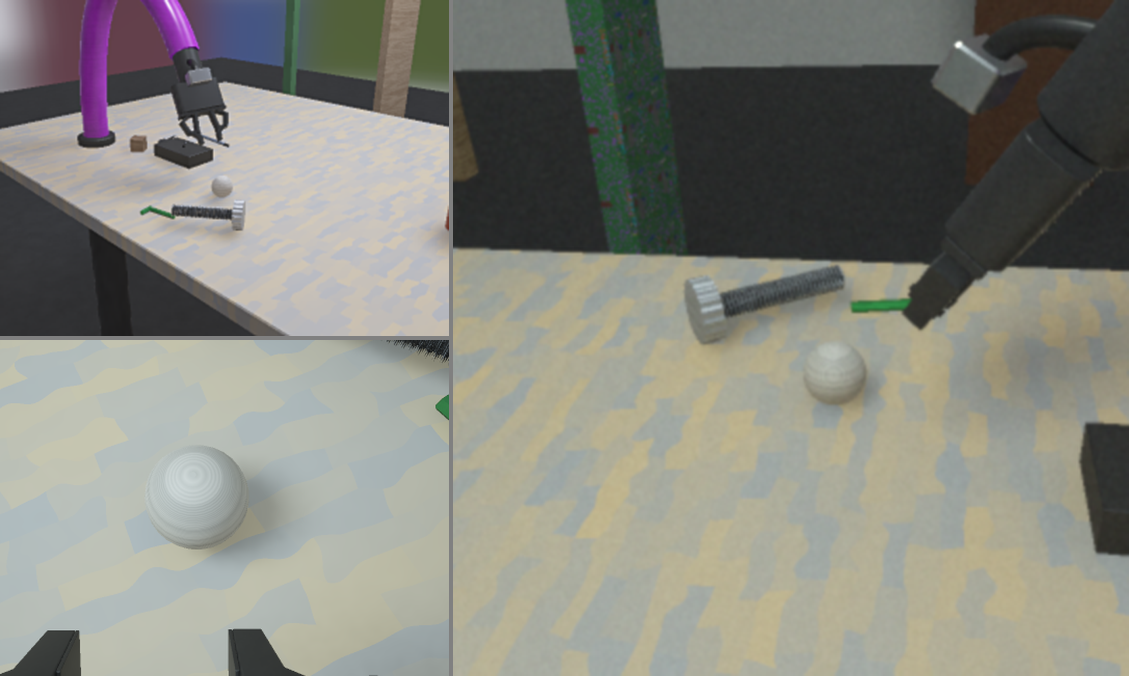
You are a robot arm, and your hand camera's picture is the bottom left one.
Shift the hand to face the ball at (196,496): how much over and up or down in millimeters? right 10mm, up 21mm
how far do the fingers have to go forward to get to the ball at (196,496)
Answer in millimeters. 69mm
